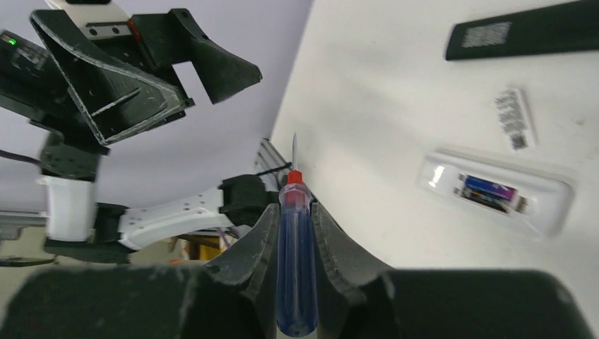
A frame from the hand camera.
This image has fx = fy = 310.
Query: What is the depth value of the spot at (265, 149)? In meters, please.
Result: 0.82 m
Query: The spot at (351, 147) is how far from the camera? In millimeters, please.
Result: 475 mm
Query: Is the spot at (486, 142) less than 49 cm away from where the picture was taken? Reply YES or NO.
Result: YES
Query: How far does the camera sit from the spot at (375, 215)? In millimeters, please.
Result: 406 mm
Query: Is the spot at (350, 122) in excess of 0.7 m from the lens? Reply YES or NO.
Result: NO
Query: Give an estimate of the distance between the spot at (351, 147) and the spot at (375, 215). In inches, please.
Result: 5 in
